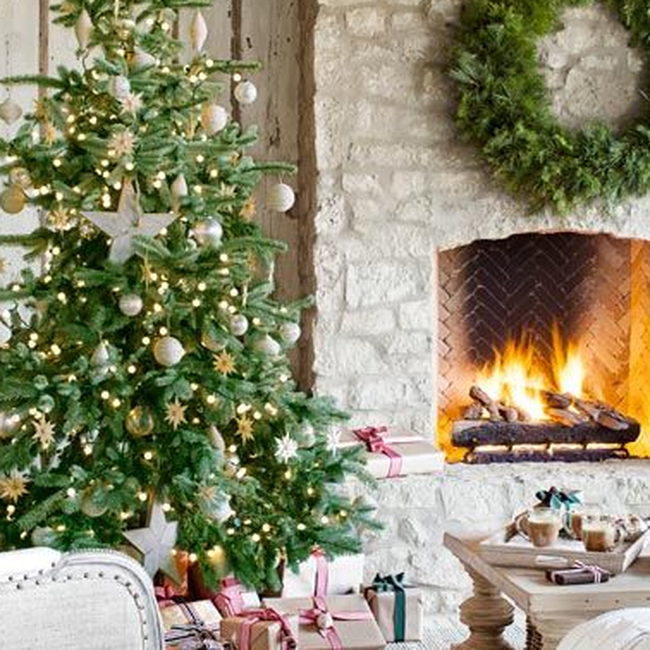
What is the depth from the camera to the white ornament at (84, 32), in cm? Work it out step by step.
Edges: (87, 12), (80, 48)
True size across the line of sight ≈ 10.5 cm
Apparent size = √((87 - 80)² + (48 - 12)²) = 37 px
Focal length ≈ 1440 px
Depth = focal length · true size / apparent size = 1440 · 10.5 / 37 = 408.6 cm
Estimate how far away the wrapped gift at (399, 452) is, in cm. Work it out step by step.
Edges: (342, 444), (433, 444)
True size across the line of sight ≈ 31.6 cm
Apparent size = 433 - 342 = 91 px
Depth = focal length · true size / apparent size = 1440 · 31.6 / 91 = 500.0 cm
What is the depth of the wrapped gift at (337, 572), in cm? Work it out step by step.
Edges: (283, 578), (363, 572)
True size across the line of sight ≈ 25.8 cm
Apparent size = √((363 - 283)² + (578 - 572)²) = 80 px
Depth = focal length · true size / apparent size = 1440 · 25.8 / 80 = 464.4 cm
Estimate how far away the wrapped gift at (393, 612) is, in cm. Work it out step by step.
Edges: (394, 573), (394, 643)
True size across the line of sight ≈ 22.0 cm
Apparent size = 643 - 573 = 70 px
Depth = focal length · true size / apparent size = 1440 · 22.0 / 70 = 452.6 cm
